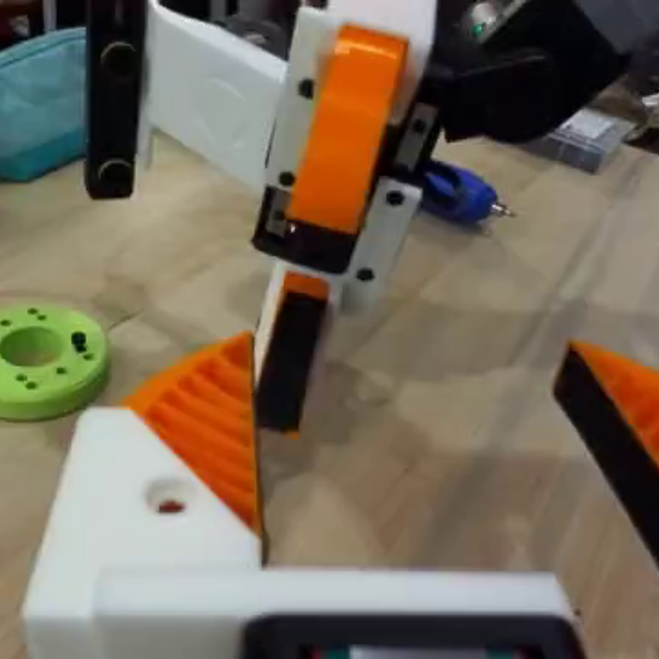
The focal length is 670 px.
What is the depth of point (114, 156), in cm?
36.8
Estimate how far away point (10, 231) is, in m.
0.527
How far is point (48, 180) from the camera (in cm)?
60.2
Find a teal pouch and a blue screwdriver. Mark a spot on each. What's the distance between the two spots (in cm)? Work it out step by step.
Teal pouch: at (22, 101), depth ≈ 57.8 cm
Blue screwdriver: at (464, 193), depth ≈ 60.3 cm
Offset across the image ≈ 39.7 cm
Depth offset = 60.3 - 57.8 = 2.5 cm
Distance = √(offset across the image² + depth offset²) = √(39.7² + 2.5²) = 39.8 cm
